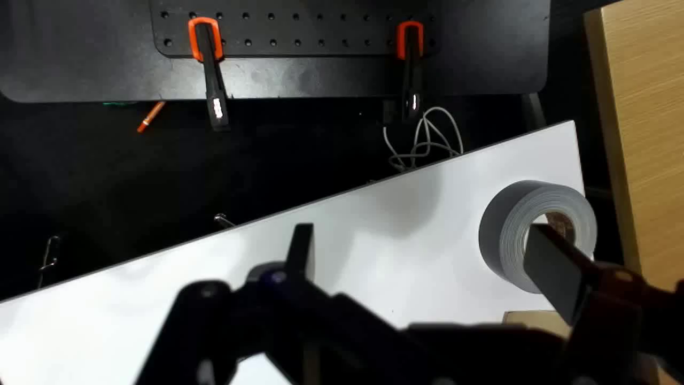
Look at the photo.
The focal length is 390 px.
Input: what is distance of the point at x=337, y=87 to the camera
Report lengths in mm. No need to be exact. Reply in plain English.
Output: The depth is 454 mm.
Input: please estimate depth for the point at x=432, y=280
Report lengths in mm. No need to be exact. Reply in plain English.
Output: 532 mm or so.
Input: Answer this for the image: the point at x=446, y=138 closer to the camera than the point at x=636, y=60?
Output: No.
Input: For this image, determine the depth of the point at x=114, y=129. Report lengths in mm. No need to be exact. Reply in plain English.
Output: The point at x=114, y=129 sits about 1084 mm away.
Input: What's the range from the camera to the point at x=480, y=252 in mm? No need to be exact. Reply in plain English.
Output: The camera is 540 mm from the point at x=480, y=252.
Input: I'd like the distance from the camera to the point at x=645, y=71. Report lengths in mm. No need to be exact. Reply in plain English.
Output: Roughly 549 mm from the viewpoint.
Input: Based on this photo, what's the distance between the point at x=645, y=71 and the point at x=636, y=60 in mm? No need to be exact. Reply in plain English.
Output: Close to 23 mm.
